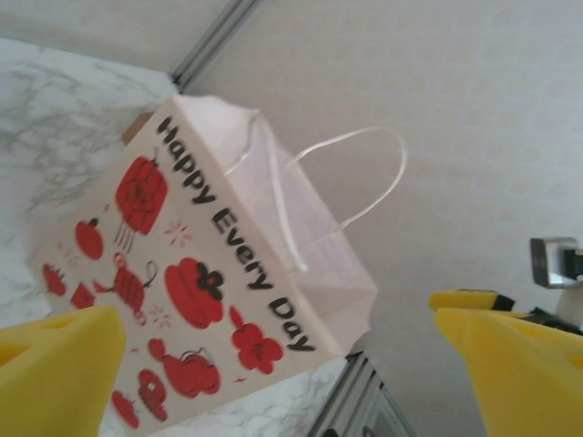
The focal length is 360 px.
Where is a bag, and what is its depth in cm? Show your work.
Pixel: (238, 293)
Endpoints: (126, 150), (268, 384)
Apparent span = √((268 − 126)² + (384 − 150)²) = 274 px
Real span ≈ 20.4 cm
Depth = focal length × real span ÷ apparent span = 360 × 20.4 ÷ 274 = 26.8 cm
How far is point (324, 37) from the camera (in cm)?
67.0
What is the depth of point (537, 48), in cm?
52.8
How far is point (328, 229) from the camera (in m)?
0.335
